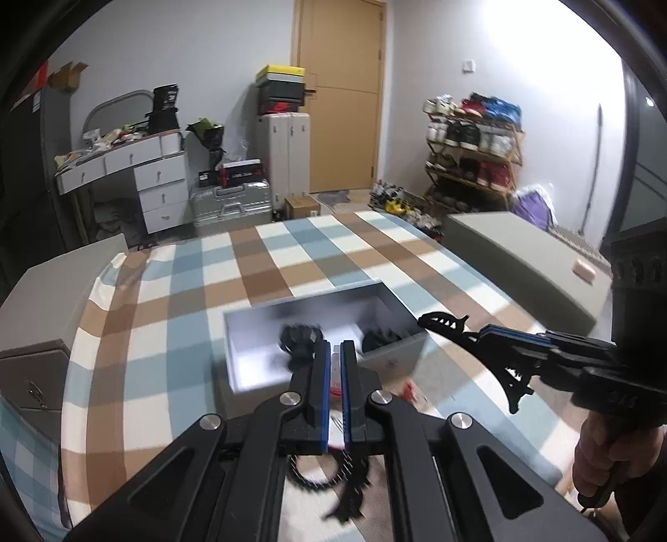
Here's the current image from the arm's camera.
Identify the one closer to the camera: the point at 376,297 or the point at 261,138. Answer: the point at 376,297
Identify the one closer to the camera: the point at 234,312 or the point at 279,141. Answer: the point at 234,312
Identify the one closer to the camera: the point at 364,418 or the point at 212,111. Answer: the point at 364,418
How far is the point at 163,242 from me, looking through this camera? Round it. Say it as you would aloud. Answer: one hundred forty-six centimetres
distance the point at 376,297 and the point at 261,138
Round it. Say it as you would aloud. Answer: one hundred sixty-eight centimetres
